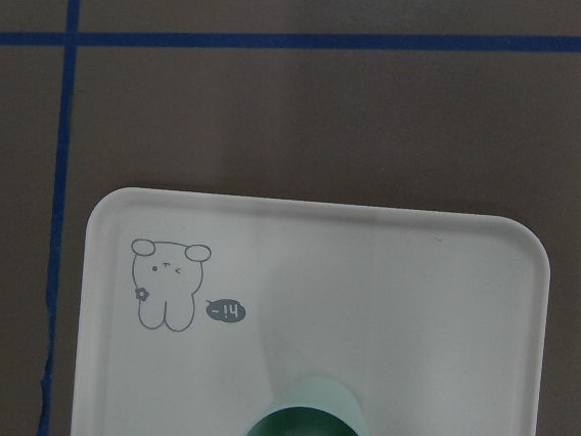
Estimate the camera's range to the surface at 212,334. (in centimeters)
33.3 centimeters or so.
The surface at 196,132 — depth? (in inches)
13.3 inches or so.
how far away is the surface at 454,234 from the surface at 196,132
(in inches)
Approximately 7.5 inches.
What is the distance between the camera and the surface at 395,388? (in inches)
Looks like 12.4 inches.
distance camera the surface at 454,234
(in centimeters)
It's about 30.8 centimeters away.
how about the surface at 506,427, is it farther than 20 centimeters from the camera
yes
